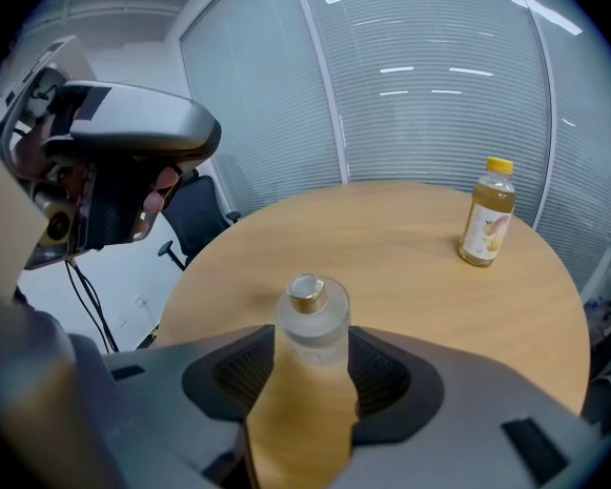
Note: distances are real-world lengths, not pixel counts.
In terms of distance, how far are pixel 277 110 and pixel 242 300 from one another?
0.97 meters

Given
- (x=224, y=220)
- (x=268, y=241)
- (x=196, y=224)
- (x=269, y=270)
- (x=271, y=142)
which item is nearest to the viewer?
(x=269, y=270)

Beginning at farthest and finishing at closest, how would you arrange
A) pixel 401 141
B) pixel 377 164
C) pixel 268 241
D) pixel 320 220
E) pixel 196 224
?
pixel 196 224
pixel 377 164
pixel 401 141
pixel 320 220
pixel 268 241

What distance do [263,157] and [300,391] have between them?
44.43 inches

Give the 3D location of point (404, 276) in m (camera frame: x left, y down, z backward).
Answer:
(-0.151, 0.048, -0.217)

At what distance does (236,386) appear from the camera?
0.06 metres

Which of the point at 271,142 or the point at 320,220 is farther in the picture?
the point at 271,142

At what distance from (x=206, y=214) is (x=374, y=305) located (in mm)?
1444

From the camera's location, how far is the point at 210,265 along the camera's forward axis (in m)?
0.38

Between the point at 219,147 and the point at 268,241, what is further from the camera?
the point at 219,147

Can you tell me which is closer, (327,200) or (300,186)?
(327,200)

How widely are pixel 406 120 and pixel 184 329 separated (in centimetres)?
99.0

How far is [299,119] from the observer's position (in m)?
0.72

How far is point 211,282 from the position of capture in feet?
1.02

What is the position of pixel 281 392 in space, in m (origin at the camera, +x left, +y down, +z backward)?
(0.026, 0.153, -0.126)

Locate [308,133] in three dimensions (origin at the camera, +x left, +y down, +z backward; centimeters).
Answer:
(-1.5, -59.6, -75.1)

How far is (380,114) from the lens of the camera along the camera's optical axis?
1.830ft

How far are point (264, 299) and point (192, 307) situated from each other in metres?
0.15

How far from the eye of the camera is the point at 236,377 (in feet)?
0.20

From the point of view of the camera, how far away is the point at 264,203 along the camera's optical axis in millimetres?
1182

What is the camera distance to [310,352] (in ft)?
0.41

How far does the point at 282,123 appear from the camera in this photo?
77.1 centimetres

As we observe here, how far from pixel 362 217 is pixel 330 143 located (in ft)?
1.80
